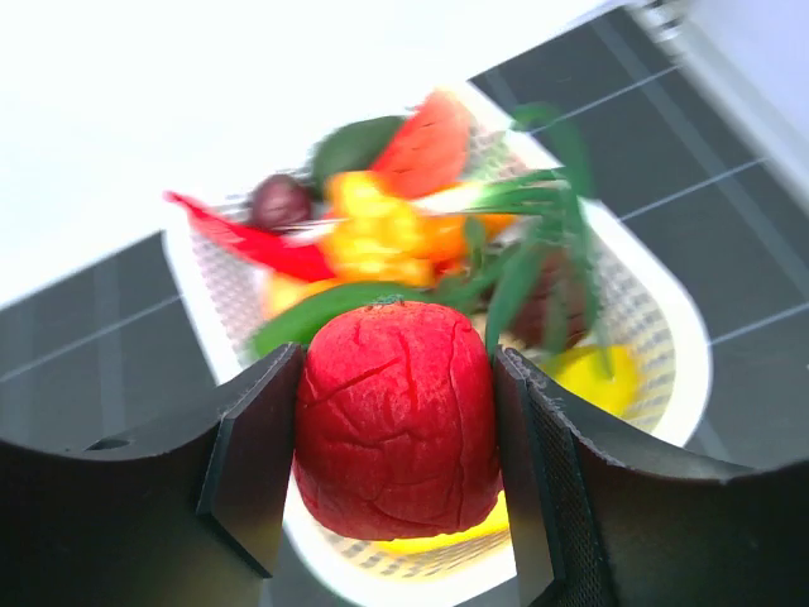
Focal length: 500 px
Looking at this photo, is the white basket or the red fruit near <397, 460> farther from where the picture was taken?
the white basket

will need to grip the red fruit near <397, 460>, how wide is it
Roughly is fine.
~36 mm

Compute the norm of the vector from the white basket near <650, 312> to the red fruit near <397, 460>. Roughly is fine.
~210 mm

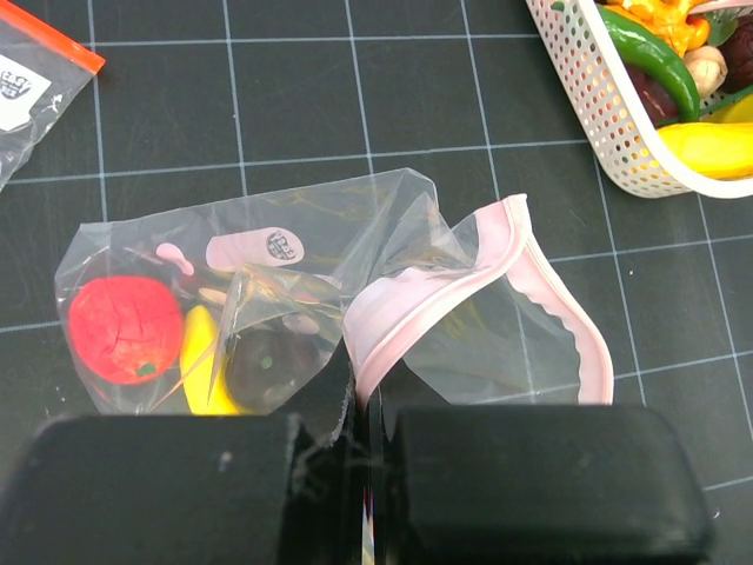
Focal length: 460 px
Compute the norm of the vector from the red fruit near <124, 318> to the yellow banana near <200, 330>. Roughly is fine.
~55 mm

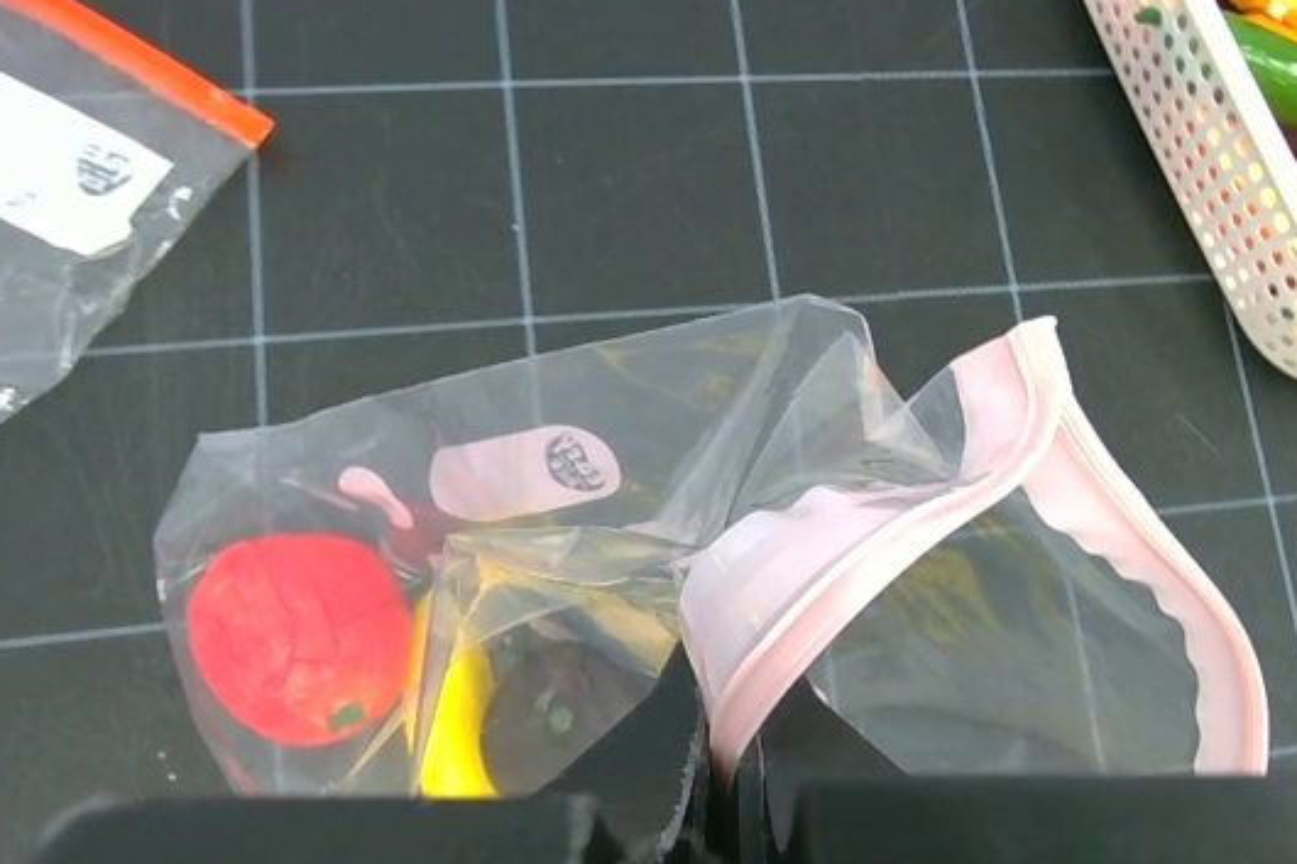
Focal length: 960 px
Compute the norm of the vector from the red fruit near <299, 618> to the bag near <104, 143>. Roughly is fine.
~197 mm

